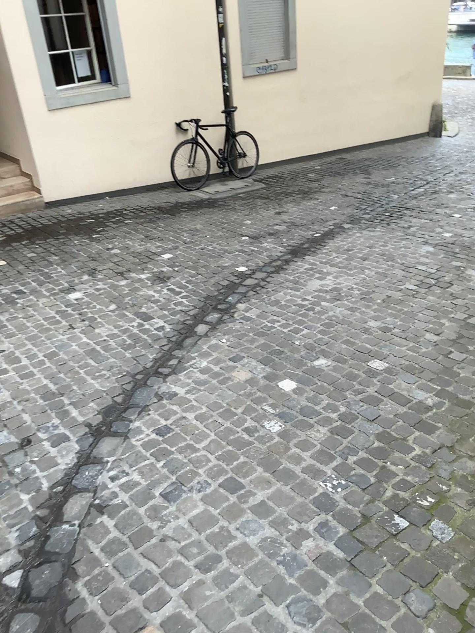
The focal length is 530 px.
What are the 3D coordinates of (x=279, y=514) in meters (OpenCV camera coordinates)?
(0.16, 0.78, 2.01)

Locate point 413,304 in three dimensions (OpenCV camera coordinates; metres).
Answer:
(1.26, -0.04, 3.74)

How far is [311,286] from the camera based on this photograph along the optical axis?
4141 millimetres

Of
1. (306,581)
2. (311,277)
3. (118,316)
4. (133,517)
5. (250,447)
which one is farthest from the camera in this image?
(311,277)

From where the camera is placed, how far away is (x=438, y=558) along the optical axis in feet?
5.83

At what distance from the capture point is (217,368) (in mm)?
3104

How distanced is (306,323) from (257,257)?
133 cm

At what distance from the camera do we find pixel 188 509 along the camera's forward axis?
2.07 m

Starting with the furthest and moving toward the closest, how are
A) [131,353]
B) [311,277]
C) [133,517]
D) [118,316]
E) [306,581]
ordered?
[311,277] > [118,316] > [131,353] > [133,517] > [306,581]

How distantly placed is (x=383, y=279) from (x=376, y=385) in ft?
5.20

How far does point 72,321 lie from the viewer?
3.74m

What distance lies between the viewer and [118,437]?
254cm

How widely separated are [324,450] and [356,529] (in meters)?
0.47

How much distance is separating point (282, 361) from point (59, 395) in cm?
128

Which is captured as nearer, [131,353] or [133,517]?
[133,517]

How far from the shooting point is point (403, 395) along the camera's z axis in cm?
272

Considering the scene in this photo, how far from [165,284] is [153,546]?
2.63m

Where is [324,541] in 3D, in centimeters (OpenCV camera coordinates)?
(31, 82, 187)

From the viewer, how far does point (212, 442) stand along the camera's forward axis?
2457 millimetres

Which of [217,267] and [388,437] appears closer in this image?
[388,437]

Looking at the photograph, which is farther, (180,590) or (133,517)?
(133,517)

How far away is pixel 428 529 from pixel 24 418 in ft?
6.47

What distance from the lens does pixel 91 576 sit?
1831 millimetres
